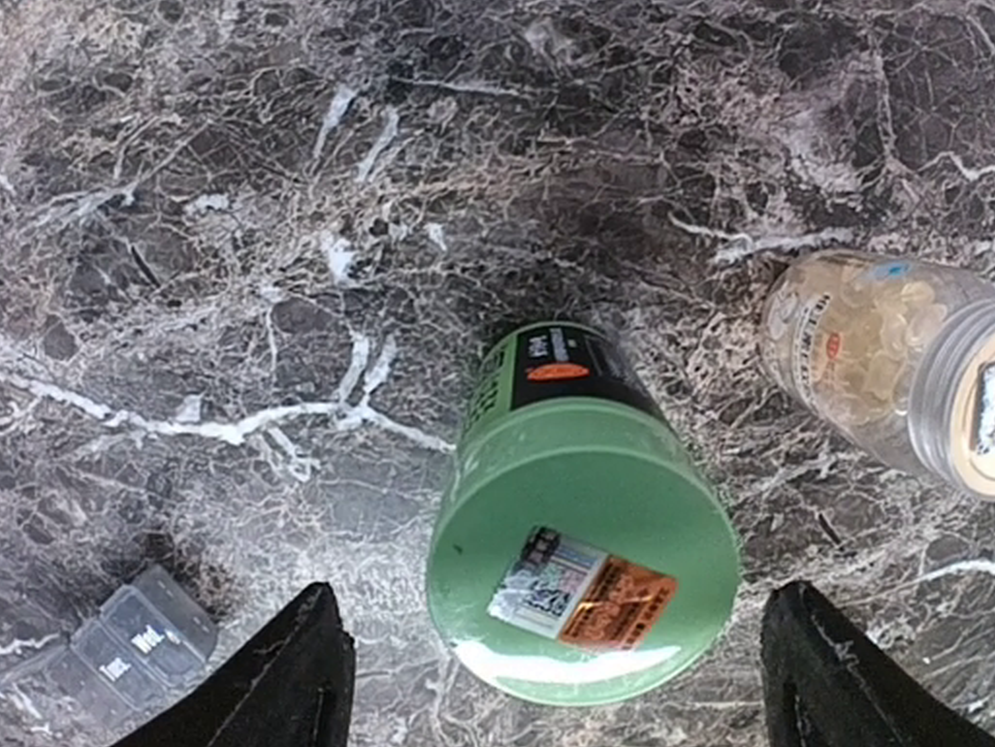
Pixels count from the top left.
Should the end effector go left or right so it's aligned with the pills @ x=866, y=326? right
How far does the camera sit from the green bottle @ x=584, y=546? 9.3 cm
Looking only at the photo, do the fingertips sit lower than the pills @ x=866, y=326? yes
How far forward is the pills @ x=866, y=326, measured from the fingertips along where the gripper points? 5.9 cm
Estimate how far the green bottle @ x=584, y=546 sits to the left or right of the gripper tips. 0.4 cm to the right
